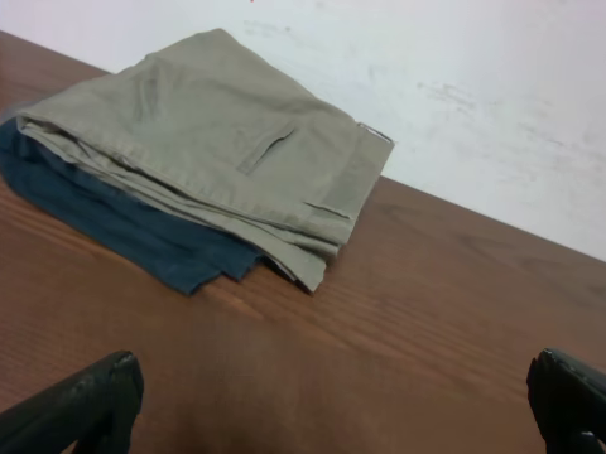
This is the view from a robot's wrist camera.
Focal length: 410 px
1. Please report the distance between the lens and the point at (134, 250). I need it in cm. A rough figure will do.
32 centimeters.
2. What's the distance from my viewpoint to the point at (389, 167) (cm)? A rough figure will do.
58 centimeters.
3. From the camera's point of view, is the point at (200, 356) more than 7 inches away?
Yes.
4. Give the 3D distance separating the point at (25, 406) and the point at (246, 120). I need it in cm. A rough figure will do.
38 centimeters.
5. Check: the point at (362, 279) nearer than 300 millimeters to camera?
No.
